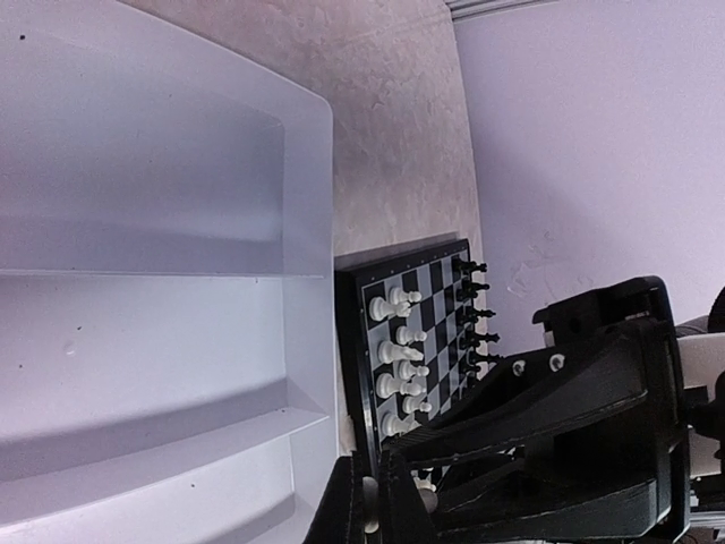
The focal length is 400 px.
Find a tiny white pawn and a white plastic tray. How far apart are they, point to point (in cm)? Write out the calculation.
Tiny white pawn: at (389, 385), depth ≈ 29.6 cm
White plastic tray: at (170, 416), depth ≈ 16.6 cm
Gap across the image ≈ 11.2 cm
Depth gap = 29.6 - 16.6 = 13.0 cm
Distance = sqrt(gap across the image^2 + depth gap^2) = sqrt(11.2^2 + 13.0^2) = 17.2 cm
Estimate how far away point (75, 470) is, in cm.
12.0
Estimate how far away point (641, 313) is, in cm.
11.5
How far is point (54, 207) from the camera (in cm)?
12.3
